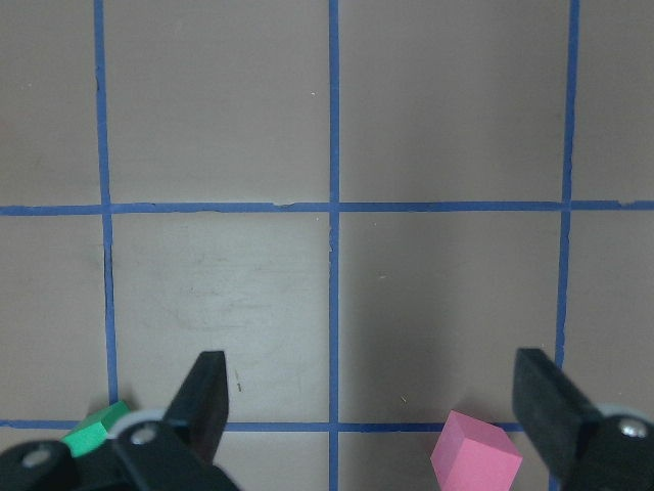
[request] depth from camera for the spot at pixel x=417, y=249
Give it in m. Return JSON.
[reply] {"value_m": 0.491}
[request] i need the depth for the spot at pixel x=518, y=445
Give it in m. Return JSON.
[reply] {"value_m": 0.508}
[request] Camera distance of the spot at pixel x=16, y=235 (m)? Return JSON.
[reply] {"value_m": 0.496}
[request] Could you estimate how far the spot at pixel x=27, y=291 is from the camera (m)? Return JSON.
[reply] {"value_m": 0.501}
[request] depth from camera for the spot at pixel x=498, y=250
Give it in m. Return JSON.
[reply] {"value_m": 0.490}
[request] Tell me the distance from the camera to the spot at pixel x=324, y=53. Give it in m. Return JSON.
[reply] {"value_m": 0.476}
